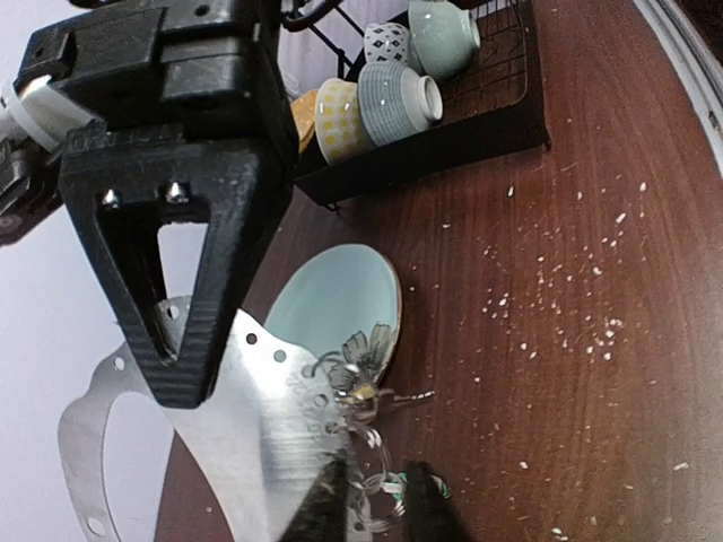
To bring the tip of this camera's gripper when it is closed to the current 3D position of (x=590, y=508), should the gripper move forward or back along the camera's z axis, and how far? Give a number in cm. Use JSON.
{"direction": "forward", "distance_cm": 8.0}

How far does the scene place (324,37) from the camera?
48.4 centimetres

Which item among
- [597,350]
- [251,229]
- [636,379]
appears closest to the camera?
[251,229]

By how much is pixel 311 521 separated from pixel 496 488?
0.201 m

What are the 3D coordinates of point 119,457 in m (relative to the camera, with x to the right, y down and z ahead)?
(-0.396, 0.274, 0.460)

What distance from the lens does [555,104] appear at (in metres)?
0.317

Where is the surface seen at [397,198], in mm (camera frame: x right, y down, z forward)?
(27, -92, 410)

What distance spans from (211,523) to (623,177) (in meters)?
0.571

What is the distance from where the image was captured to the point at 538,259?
27.1 cm

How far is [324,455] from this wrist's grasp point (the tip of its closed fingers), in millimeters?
18

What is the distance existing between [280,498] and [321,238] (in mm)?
389

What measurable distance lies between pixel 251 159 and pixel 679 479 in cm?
25.5

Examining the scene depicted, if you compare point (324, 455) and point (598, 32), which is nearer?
point (324, 455)

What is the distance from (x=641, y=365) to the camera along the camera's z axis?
0.191 m

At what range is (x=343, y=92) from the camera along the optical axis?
1.229 feet

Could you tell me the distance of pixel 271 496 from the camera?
0.105 m

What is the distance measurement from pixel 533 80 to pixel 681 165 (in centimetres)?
15.0

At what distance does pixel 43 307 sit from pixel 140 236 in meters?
0.506

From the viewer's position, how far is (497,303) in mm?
279

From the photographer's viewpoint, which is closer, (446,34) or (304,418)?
(304,418)

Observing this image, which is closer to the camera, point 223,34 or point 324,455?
point 223,34

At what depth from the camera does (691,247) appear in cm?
19.2

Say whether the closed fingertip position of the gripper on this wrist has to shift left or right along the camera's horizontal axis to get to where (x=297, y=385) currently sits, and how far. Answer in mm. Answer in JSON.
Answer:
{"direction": "left", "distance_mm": 23}

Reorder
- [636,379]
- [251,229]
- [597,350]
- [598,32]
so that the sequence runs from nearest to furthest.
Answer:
[251,229] < [636,379] < [597,350] < [598,32]

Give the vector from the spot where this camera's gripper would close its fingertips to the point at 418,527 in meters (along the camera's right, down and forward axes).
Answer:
(0.008, -0.006, -0.032)

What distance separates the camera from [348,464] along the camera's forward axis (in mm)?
92

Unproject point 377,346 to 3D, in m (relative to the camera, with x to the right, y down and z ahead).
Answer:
(0.004, 0.055, 0.324)
